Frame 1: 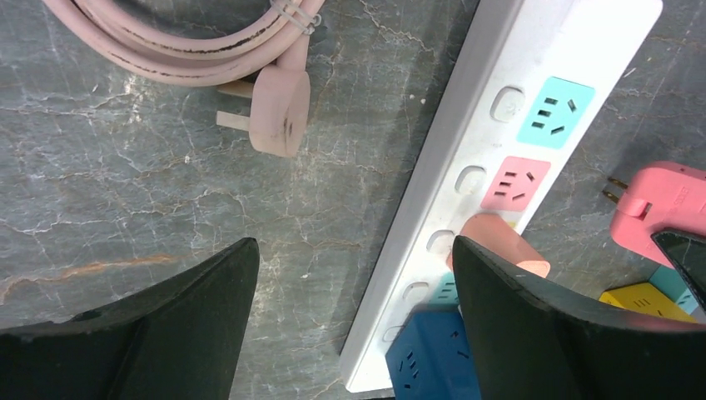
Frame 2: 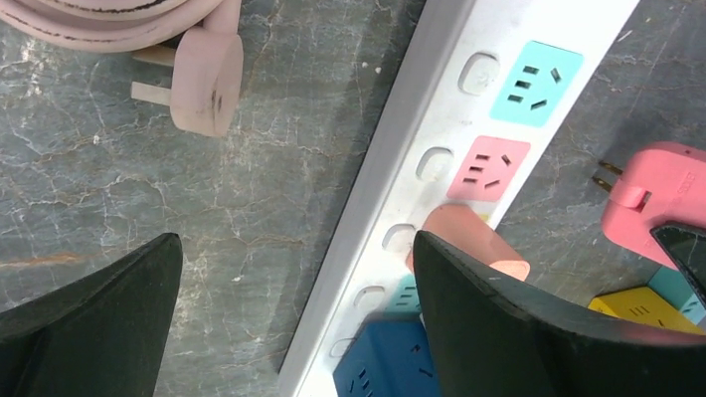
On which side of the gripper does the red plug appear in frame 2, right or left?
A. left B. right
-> B
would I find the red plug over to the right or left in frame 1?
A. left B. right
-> B
